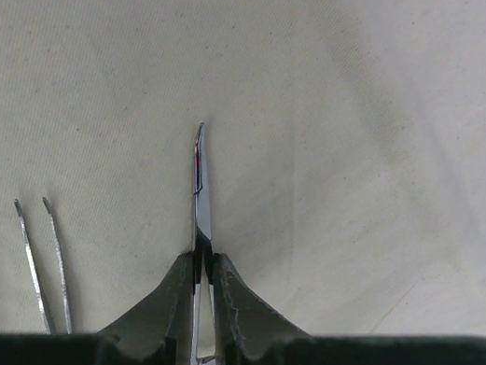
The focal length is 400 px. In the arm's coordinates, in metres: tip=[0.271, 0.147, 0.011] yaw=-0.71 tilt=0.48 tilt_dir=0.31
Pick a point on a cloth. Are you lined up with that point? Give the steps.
Cloth: pixel (399, 107)
Spot straight below the gripper: (202, 261)
Error right in the picture ≈ 0.070 m
Error up in the picture ≈ 0.054 m
Picture right, in the arm's axes = (cos(yaw), sin(yaw)) = (cos(-0.71), sin(-0.71)) = (0.758, -0.652)
Picture up, in the arm's axes = (-sin(yaw), cos(yaw)) = (0.652, 0.758)
Move = error right × picture right + error up × picture up = 0.070 × (0.758, -0.652) + 0.054 × (0.652, 0.758) = (0.088, -0.005) m
Goal = tip + move = (0.271, 0.147) + (0.088, -0.005) = (0.359, 0.142) m
Distance to move = √(0.088² + (-0.005)²) = 0.088 m
Lined up (within 0.02 m)? 0.088 ≥ 0.02, so no
